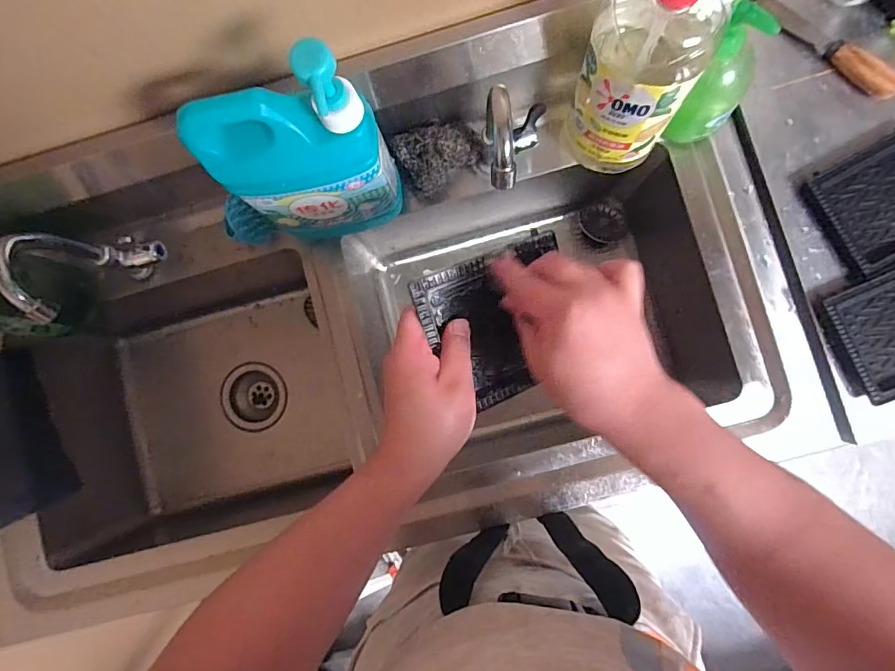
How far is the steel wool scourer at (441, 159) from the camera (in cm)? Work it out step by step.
Edge pixels: (400, 172), (482, 140)
Actual span ≈ 10.2 cm
Span in the image = √((482 − 400)² + (172 − 140)²) = 88 px
Focal length ≈ 470 px
Depth = focal length × actual span ÷ span in the image = 470 × 10.2 ÷ 88 = 54.5 cm
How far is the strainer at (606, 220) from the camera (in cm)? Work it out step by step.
Edge pixels: (578, 222), (627, 223)
Actual span ≈ 7.8 cm
Span in the image = √((627 − 578)² + (223 − 222)²) = 49 px
Depth = focal length × actual span ÷ span in the image = 470 × 7.8 ÷ 49 = 74.8 cm
